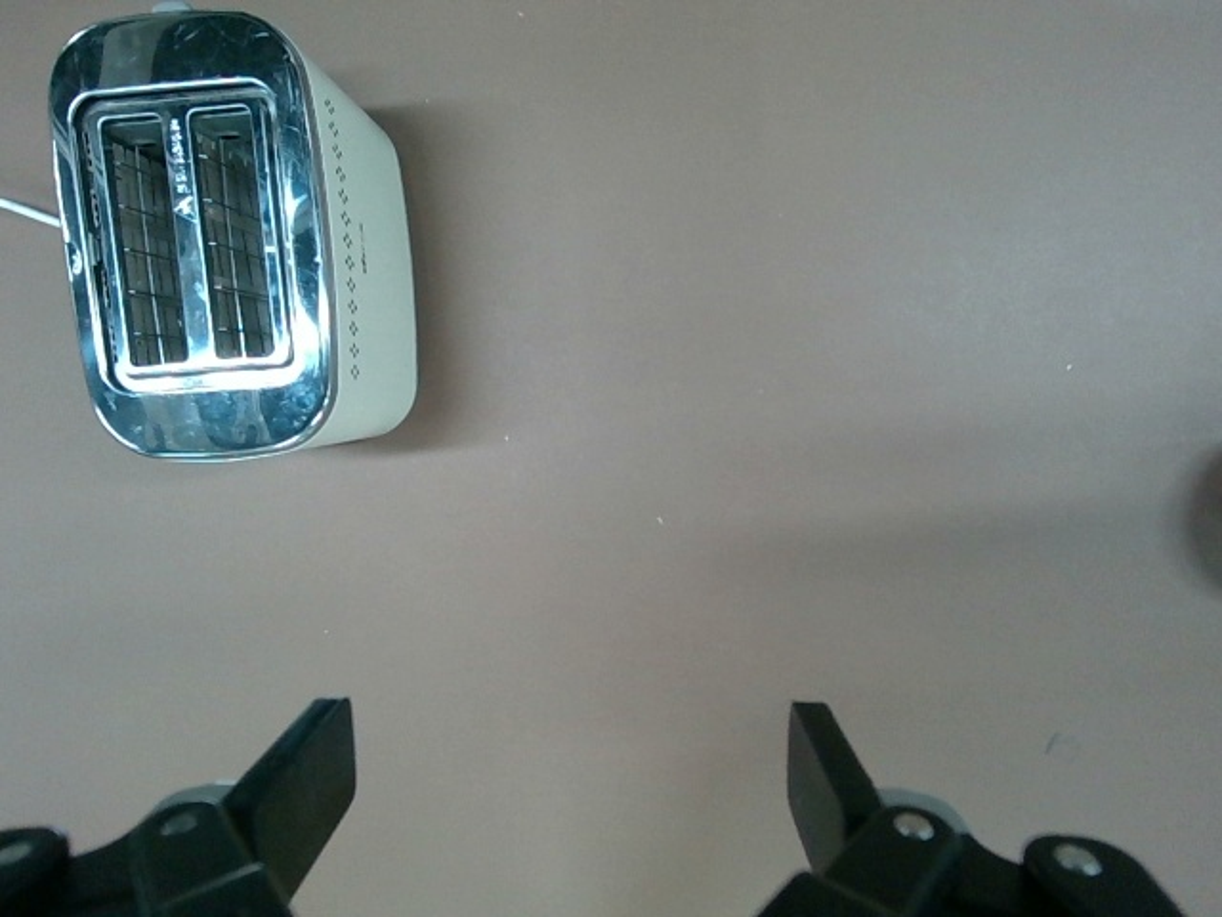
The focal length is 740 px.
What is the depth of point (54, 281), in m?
0.600
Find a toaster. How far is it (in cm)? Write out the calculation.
Position in the image: (235, 211)
Endpoints: (65, 251), (404, 207)
Span in the image = sqrt((404 - 65)^2 + (251 - 207)^2) = 342 px
Physical span: about 21.2 cm
Depth = focal length * physical span / span in the image = 740 * 21.2 / 342 = 45.9 cm
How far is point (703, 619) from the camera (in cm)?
60.6
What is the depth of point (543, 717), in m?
0.621
